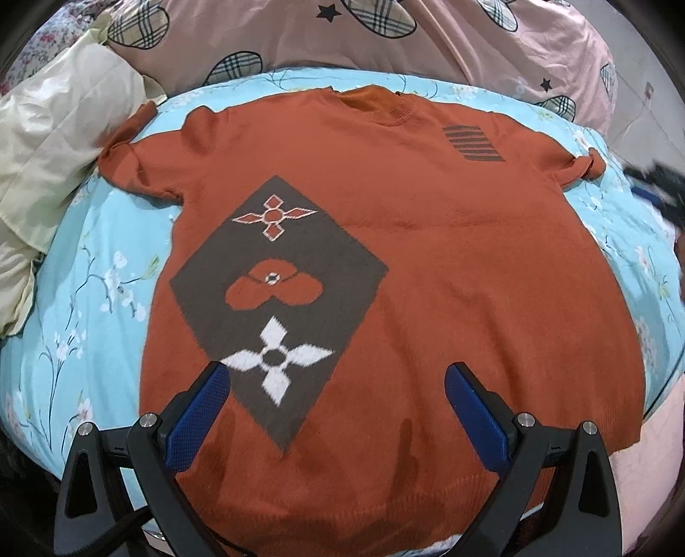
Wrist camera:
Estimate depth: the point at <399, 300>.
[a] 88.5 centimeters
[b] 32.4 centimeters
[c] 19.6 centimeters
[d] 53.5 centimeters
c
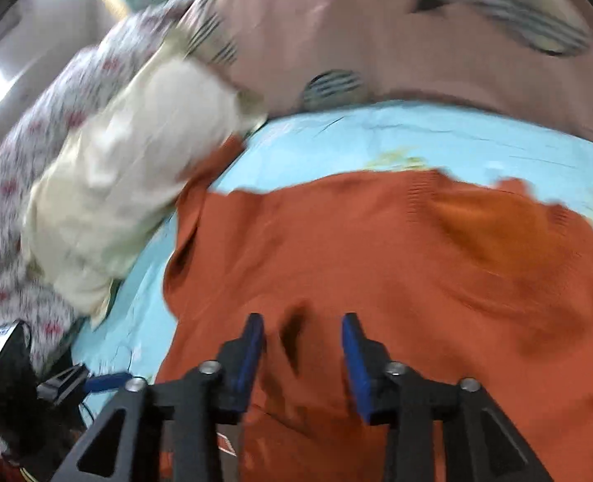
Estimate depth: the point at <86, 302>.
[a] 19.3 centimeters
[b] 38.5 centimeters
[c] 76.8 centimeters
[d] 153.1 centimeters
b
